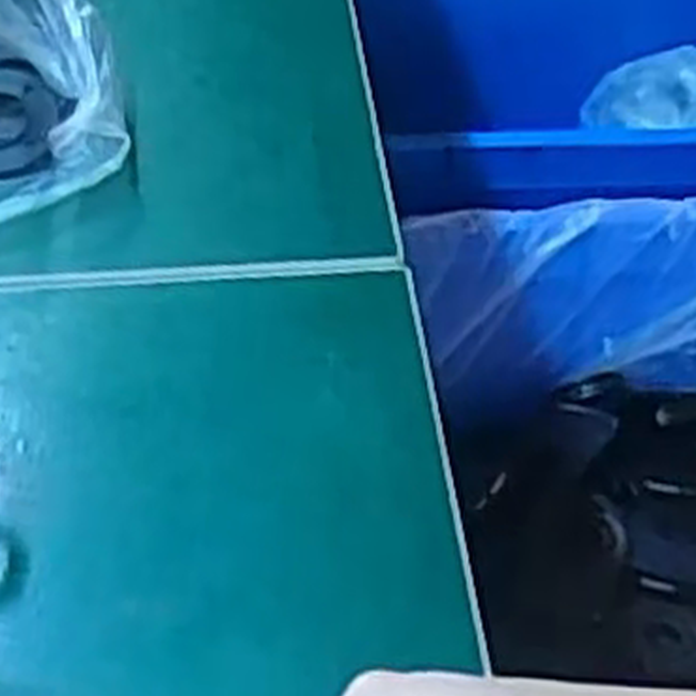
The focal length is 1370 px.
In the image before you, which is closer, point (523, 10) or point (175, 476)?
point (175, 476)

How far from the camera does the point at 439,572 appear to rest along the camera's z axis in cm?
34.0

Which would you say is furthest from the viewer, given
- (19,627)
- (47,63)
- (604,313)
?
(604,313)

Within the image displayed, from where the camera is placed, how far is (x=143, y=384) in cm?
38.4

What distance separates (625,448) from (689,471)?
42 mm

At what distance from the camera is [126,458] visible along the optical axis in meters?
0.37

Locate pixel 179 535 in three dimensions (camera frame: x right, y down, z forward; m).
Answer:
(-0.043, 0.048, 0.348)

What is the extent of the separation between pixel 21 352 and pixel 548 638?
0.48m

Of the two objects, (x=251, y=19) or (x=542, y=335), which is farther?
(x=542, y=335)

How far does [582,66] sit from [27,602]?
1.14 meters

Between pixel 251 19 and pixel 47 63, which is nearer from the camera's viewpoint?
pixel 47 63

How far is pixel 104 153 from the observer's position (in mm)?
447

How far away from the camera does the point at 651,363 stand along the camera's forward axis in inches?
38.18

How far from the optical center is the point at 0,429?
1.219 ft

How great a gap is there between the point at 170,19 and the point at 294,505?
24.1 cm

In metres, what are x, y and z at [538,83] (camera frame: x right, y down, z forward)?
(0.192, -0.268, 1.405)

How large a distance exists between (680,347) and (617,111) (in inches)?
15.71

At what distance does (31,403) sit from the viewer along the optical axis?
0.38 m

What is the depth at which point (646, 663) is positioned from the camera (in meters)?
0.78

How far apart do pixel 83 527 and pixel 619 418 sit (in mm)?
667

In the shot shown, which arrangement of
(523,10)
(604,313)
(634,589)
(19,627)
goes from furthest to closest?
(523,10) > (604,313) > (634,589) > (19,627)

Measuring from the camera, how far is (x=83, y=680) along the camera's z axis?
317 millimetres

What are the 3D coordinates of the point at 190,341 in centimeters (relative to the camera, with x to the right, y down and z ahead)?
(-4.6, -0.2, 40.0)
